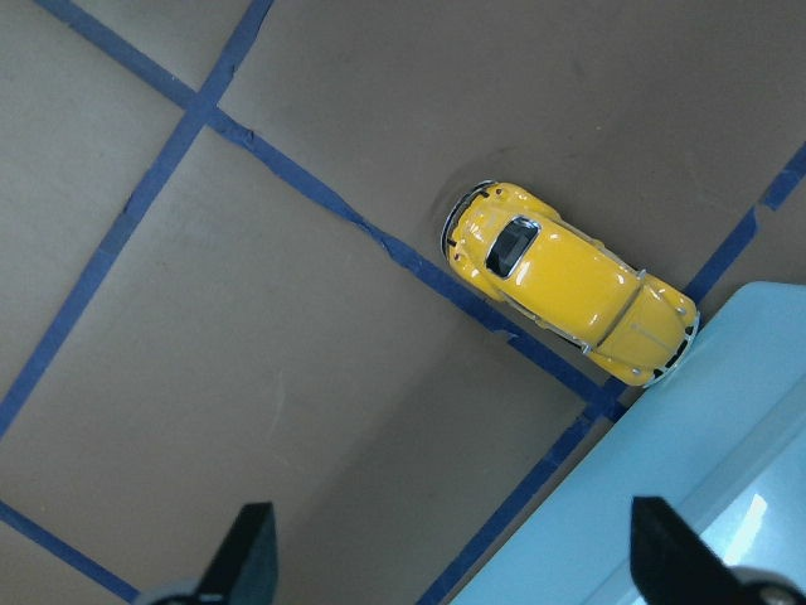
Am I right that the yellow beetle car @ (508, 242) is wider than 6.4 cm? no
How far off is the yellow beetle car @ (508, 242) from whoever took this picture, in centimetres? 24.9 cm
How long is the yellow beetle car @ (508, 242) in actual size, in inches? 4.9 in
